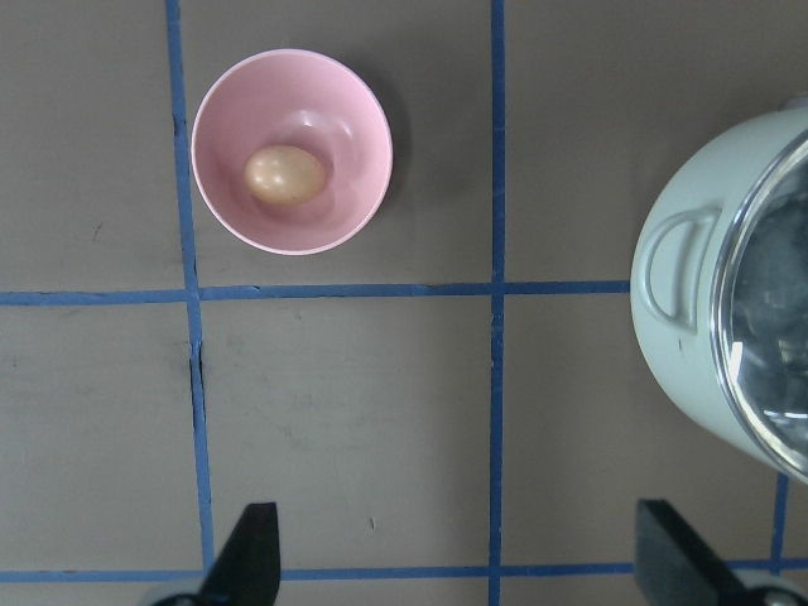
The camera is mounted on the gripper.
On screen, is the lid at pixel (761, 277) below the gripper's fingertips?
No.
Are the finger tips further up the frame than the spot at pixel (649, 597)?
Yes.
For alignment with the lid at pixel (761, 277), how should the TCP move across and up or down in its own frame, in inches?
9.5 in right, 2.0 in up.
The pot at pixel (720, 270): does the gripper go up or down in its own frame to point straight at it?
Up.
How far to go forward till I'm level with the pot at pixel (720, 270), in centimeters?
17.3 cm.
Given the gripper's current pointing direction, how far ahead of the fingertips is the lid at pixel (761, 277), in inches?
10.4 in.
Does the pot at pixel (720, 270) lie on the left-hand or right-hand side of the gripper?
Right.
